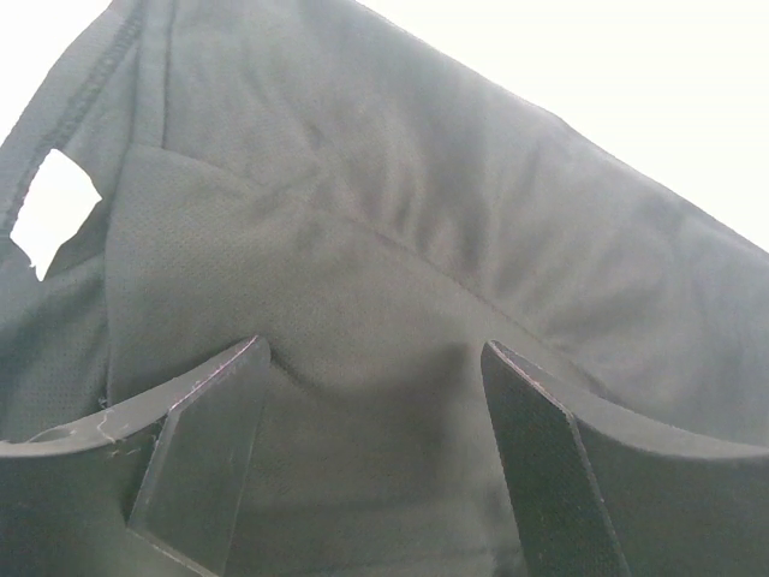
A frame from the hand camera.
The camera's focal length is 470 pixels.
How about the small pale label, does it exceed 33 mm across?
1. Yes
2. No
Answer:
2. No
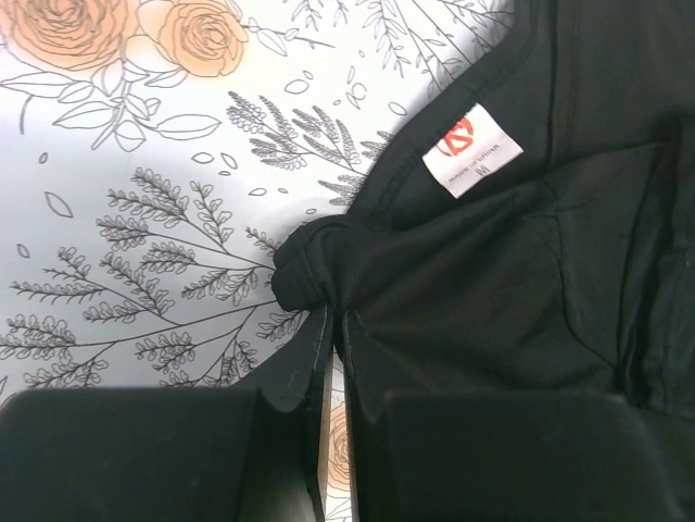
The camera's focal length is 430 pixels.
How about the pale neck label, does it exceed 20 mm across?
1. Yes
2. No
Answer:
1. Yes
